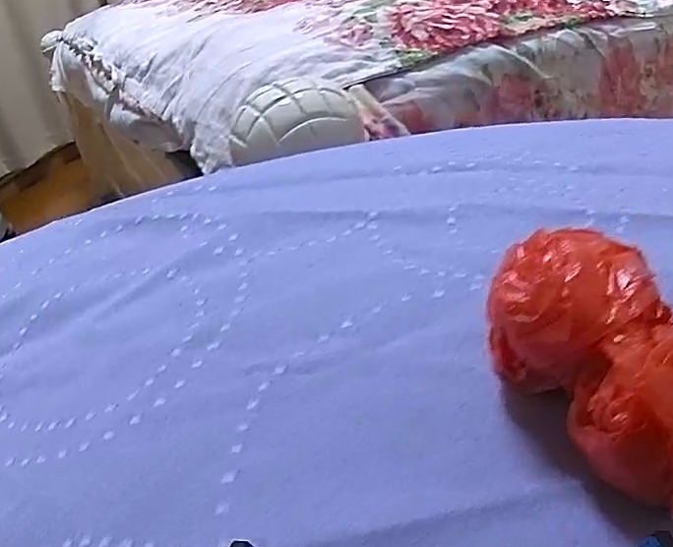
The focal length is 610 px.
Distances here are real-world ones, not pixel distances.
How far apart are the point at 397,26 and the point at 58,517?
446 mm

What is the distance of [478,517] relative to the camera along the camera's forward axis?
0.416 ft

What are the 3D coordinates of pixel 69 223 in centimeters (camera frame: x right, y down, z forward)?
(-15.1, -3.3, 31.7)

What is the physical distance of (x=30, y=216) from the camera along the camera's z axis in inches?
85.42

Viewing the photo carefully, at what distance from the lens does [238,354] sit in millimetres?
193

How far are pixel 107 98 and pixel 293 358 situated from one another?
705 millimetres

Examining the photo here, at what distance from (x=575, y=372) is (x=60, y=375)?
182 millimetres

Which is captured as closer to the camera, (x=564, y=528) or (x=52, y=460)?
(x=564, y=528)

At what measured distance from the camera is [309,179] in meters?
0.279

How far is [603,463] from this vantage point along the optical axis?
114mm

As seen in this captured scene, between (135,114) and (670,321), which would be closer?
(670,321)

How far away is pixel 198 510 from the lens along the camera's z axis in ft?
0.486

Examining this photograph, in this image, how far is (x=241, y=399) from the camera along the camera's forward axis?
0.177 metres

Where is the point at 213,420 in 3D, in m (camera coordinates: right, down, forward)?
(-0.037, 0.042, 0.173)

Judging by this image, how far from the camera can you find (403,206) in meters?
0.241

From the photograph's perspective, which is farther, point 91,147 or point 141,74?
point 91,147

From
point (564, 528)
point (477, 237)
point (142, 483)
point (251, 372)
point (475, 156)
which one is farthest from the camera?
point (475, 156)

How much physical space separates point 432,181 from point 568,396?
0.421 feet

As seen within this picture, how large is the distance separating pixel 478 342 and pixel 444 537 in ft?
0.209

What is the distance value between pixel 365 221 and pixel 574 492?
140 mm

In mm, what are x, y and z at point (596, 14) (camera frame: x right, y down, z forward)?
(244, -275, 532)

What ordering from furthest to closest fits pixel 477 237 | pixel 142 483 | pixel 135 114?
pixel 135 114 > pixel 477 237 > pixel 142 483

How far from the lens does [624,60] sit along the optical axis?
55.5 cm
